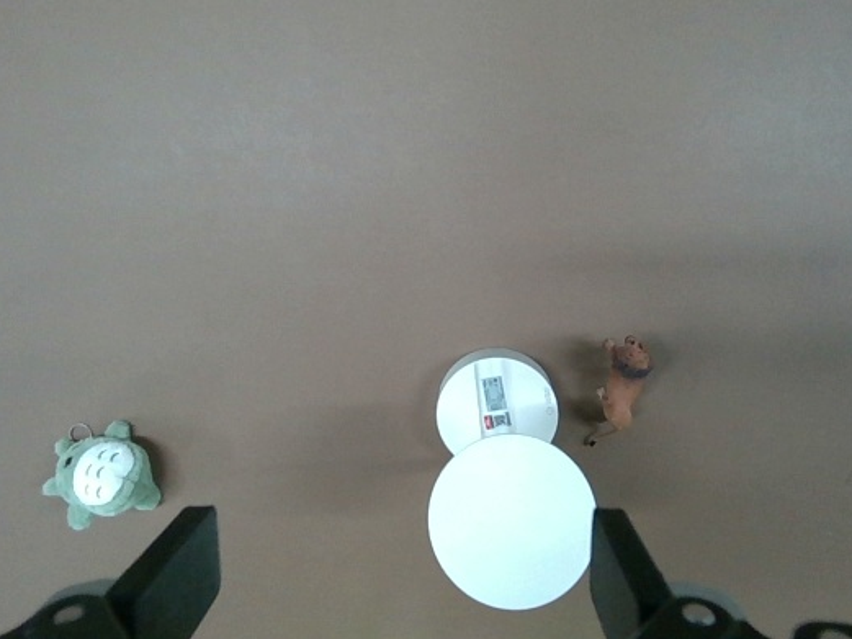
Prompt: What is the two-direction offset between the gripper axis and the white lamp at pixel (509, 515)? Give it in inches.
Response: 2.2 to the right, 4.2 down

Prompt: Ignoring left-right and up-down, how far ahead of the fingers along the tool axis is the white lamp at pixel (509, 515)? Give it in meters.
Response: 0.270

